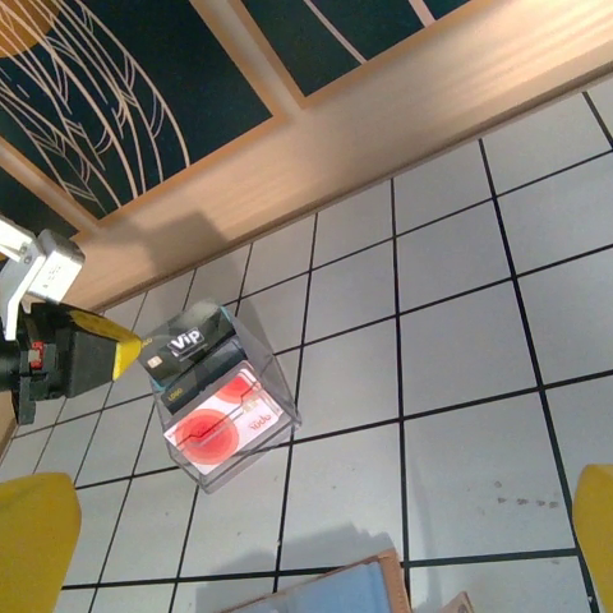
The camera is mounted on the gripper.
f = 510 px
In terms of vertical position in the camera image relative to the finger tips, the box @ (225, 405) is further up.
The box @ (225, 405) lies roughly 13.5 in from the fingertips.
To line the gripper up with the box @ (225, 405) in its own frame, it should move 3.0 in to the left and 7.4 in down.
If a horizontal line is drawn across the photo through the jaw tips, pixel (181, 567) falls below it.
